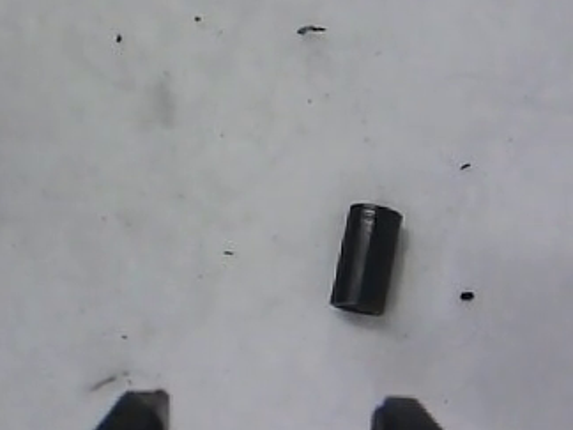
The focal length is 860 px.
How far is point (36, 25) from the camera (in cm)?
32.8
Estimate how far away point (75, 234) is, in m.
0.308
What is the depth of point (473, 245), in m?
0.296
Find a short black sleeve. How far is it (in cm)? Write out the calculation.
Pixel: (368, 257)
Edge pixels: (356, 311), (377, 206)
Apparent size = √((377 − 356)² + (311 − 206)²) = 107 px
Physical size ≈ 3.5 cm
Distance = focal length × physical size ÷ apparent size = 860 × 3.5 ÷ 107 = 28.1 cm
